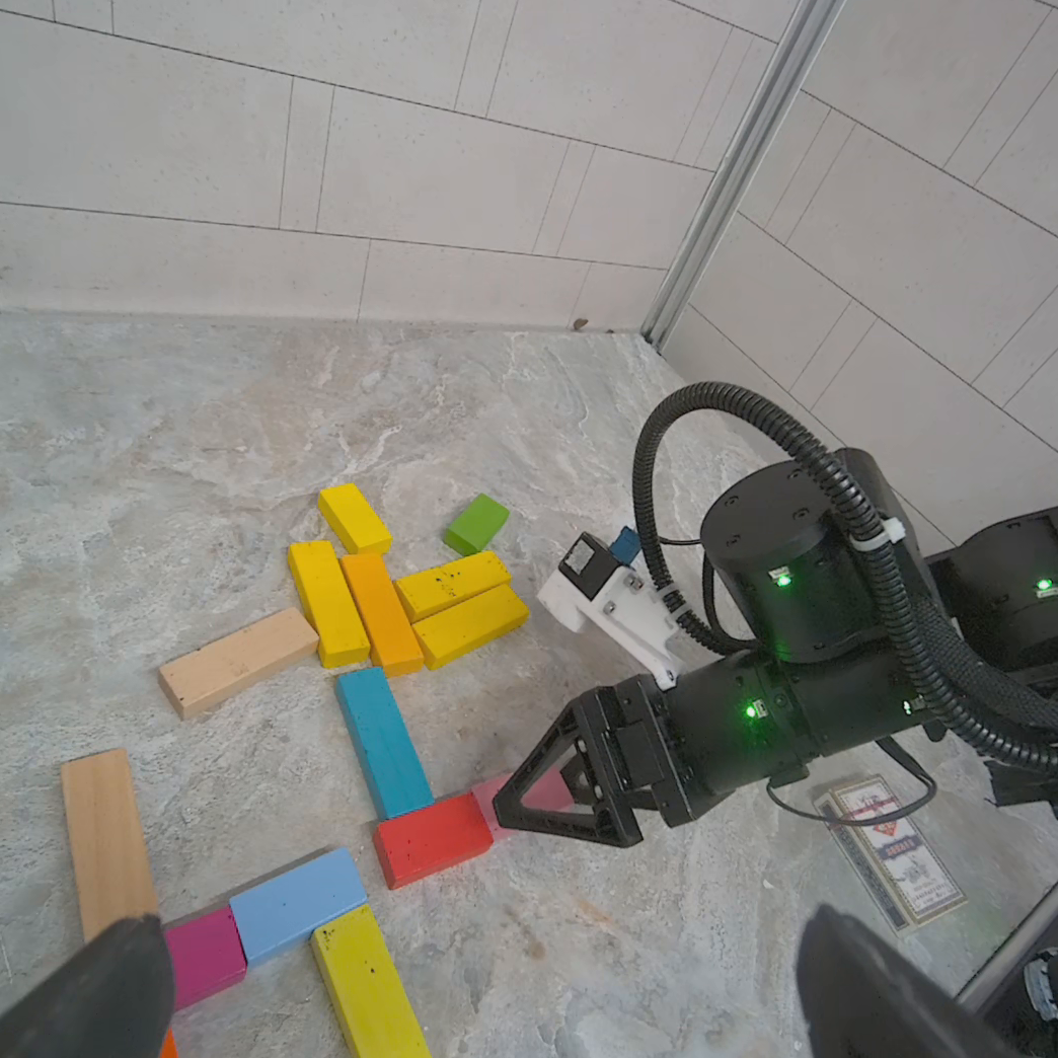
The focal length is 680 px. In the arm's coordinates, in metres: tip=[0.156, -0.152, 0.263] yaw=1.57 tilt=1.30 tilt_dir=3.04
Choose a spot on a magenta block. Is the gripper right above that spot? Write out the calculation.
Magenta block: at (207, 954)
Where the gripper would land: below the image
Offset right in the image ≈ -0.046 m
Offset up in the image ≈ 0.070 m
Image right, in the arm's axes = (cos(yaw), sin(yaw)) = (cos(1.57), sin(1.57)) = (0.001, 1.000)
Image up, in the arm's axes = (-sin(yaw), cos(yaw)) = (-1.000, 0.001)
Move = offset right × image right + offset up × image up = -0.046 × (0.001, 1.000) + 0.070 × (-1.000, 0.001) = (-0.070, -0.046) m
Goal = tip + move = (0.156, -0.152) + (-0.070, -0.046) = (0.086, -0.198) m
Distance to move = √((-0.070)² + (-0.046)²) = 0.084 m
Lined up (within 0.02 m)? 0.084 ≥ 0.02, so no
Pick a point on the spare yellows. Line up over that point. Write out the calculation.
Spare yellows: at (325, 599)
Where the gripper would land: below the image
Offset right in the image ≈ -0.028 m
Offset up in the image ≈ 0.269 m
Image right, in the arm's axes = (cos(yaw), sin(yaw)) = (cos(1.57), sin(1.57)) = (0.001, 1.000)
Image up, in the arm's axes = (-sin(yaw), cos(yaw)) = (-1.000, 0.001)
Move = offset right × image right + offset up × image up = -0.028 × (0.001, 1.000) + 0.269 × (-1.000, 0.001) = (-0.269, -0.028) m
Goal = tip + move = (0.156, -0.152) + (-0.269, -0.028) = (-0.113, -0.180) m
Distance to move = √((-0.269)² + (-0.028)²) = 0.270 m
Lined up to begin with (within 0.02 m)? 0.270 ≥ 0.02, so no
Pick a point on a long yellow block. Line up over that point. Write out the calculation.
Long yellow block: at (379, 1019)
Where the gripper would land: below the image
Offset right in the image ≈ 0.033 m
Offset up in the image ≈ 0.052 m
Image right, in the arm's axes = (cos(yaw), sin(yaw)) = (cos(1.57), sin(1.57)) = (0.001, 1.000)
Image up, in the arm's axes = (-sin(yaw), cos(yaw)) = (-1.000, 0.001)
Move = offset right × image right + offset up × image up = 0.033 × (0.001, 1.000) + 0.052 × (-1.000, 0.001) = (-0.052, 0.033) m
Goal = tip + move = (0.156, -0.152) + (-0.052, 0.033) = (0.104, -0.119) m
Distance to move = √((-0.052)² + 0.033²) = 0.062 m
Lined up to begin with (within 0.02 m)? 0.062 ≥ 0.02, so no
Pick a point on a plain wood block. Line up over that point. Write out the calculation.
Plain wood block: at (105, 844)
Where the gripper would land: below the image
Offset right in the image ≈ -0.102 m
Offset up in the image ≈ 0.108 m
Image right, in the arm's axes = (cos(yaw), sin(yaw)) = (cos(1.57), sin(1.57)) = (0.001, 1.000)
Image up, in the arm's axes = (-sin(yaw), cos(yaw)) = (-1.000, 0.001)
Move = offset right × image right + offset up × image up = -0.102 × (0.001, 1.000) + 0.108 × (-1.000, 0.001) = (-0.108, -0.102) m
Goal = tip + move = (0.156, -0.152) + (-0.108, -0.102) = (0.048, -0.254) m
Distance to move = √((-0.108)² + (-0.102)²) = 0.149 m
Lined up to begin with (within 0.02 m)? 0.149 ≥ 0.02, so no
